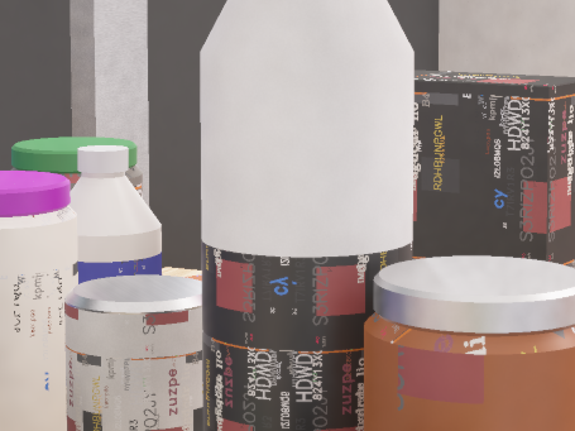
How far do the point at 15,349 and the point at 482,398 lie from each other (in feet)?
1.182

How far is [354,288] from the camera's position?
0.677 metres

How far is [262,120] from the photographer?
666mm

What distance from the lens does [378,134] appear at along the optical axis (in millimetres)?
673

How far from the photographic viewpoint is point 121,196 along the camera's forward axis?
101.0 centimetres

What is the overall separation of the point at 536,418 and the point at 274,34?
0.584ft

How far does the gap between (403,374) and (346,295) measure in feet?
0.200

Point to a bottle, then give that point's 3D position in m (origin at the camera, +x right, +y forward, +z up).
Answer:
(298,180), at (0.004, 0.666, 0.014)

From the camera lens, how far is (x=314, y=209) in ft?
2.192

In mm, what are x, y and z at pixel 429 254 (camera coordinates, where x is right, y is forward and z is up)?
(78, 948, -22)

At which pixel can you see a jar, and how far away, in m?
(488, 388), 0.612 m

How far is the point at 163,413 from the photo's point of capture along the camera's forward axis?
31.90 inches

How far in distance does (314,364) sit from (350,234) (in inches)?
2.11

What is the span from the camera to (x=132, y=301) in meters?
0.805

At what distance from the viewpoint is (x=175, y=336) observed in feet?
2.648

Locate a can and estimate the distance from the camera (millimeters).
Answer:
(134, 400), 807 millimeters

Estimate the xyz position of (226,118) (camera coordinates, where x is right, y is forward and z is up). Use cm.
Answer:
(-2.4, 67.6, 3.8)
